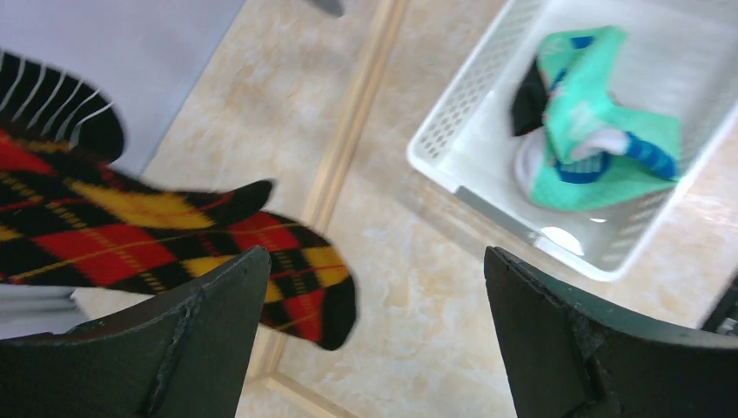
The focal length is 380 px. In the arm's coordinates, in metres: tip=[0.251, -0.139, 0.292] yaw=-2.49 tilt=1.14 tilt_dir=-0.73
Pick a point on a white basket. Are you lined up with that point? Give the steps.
White basket: pixel (674, 74)
Spot straight below the gripper: (475, 282)
Gap right in the picture ~ 0.205 m
Gap up in the picture ~ 0.196 m
Picture right, in the arm's axes = (cos(yaw), sin(yaw)) = (cos(-2.49), sin(-2.49)) = (-0.795, -0.606)
Picture up, in the arm's axes = (-sin(yaw), cos(yaw)) = (0.606, -0.795)
Move = gap right * picture right + gap up * picture up = 0.205 * (-0.795, -0.606) + 0.196 * (0.606, -0.795) = (-0.044, -0.280) m
Goal = tip + move = (0.251, -0.139) + (-0.044, -0.280) = (0.207, -0.419) m
Distance to move = sqrt((-0.044)**2 + (-0.280)**2) = 0.283 m
Lined up (within 0.02 m)? 0.283 >= 0.02, so no
